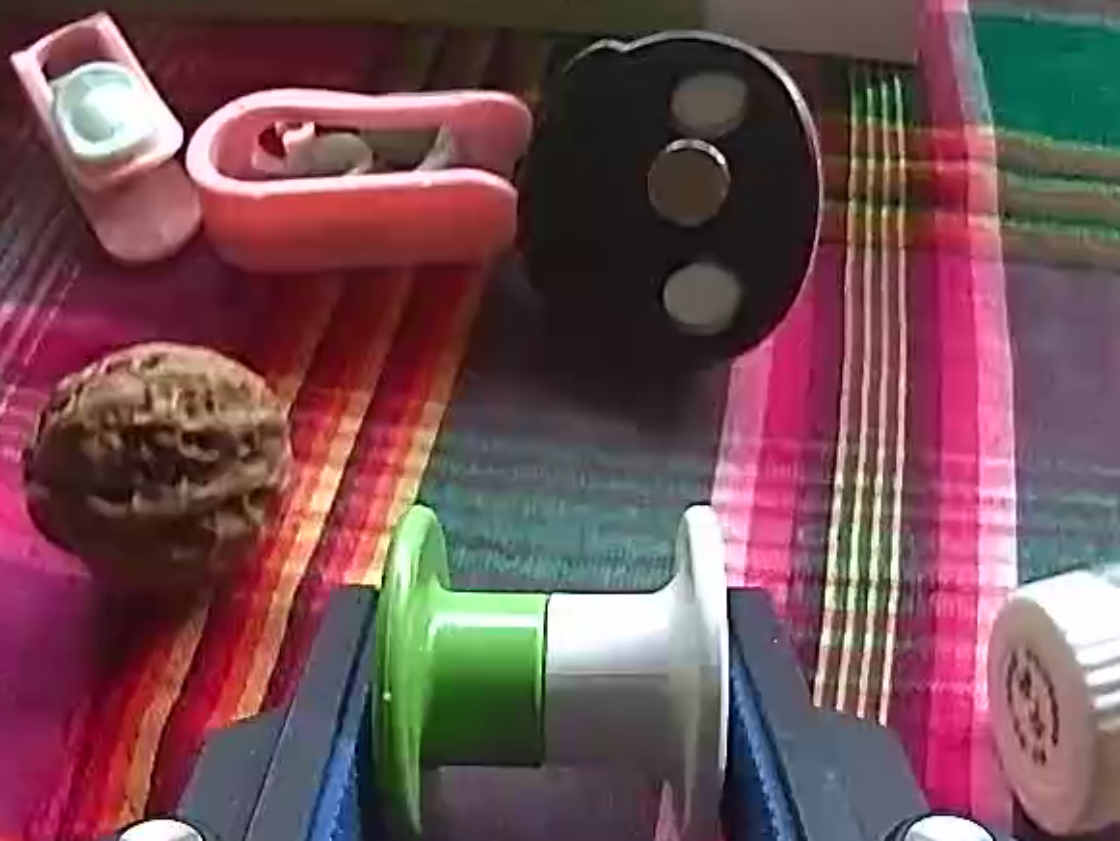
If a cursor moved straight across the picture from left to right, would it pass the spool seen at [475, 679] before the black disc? Yes.
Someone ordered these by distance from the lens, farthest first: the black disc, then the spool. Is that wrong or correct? Correct.
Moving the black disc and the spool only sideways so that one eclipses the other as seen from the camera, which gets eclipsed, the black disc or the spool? The black disc.
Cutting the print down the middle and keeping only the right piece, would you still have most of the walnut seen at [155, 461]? No.
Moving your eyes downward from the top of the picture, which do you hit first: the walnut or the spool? The walnut.
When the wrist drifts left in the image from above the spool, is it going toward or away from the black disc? Away from.
